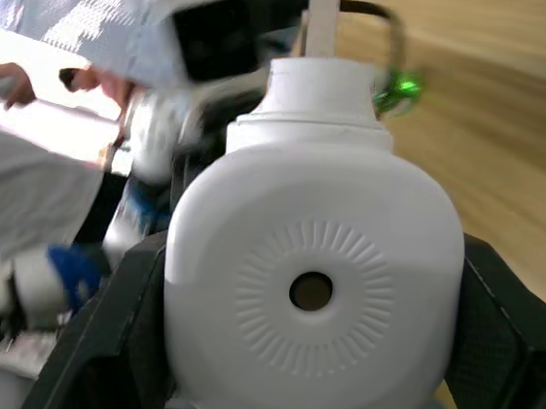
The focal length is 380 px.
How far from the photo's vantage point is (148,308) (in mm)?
69

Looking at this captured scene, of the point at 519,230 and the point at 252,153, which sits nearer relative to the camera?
the point at 252,153

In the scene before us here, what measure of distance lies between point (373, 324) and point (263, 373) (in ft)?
0.076

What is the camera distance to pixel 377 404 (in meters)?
0.075

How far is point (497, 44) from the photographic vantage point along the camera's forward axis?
30.1cm

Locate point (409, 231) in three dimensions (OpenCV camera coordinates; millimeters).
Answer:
(25, 5, 71)

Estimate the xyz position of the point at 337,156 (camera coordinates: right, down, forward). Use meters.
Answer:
(0.012, -0.009, 0.070)

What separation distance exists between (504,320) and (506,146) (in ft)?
0.873

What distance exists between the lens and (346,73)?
77 mm

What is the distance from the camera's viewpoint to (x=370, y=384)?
0.075m

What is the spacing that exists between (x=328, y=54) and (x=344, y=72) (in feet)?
0.048

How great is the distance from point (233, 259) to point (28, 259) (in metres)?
0.306

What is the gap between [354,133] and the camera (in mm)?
75

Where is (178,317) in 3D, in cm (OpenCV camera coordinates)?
(-1.8, 2.1, 7.2)

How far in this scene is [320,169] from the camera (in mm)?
69

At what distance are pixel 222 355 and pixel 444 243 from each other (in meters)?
0.047

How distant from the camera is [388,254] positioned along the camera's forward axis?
0.234ft

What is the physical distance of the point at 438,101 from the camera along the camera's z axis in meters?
0.342

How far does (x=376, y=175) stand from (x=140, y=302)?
0.157 feet

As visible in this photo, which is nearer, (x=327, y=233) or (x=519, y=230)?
(x=327, y=233)

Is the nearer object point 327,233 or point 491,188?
point 327,233
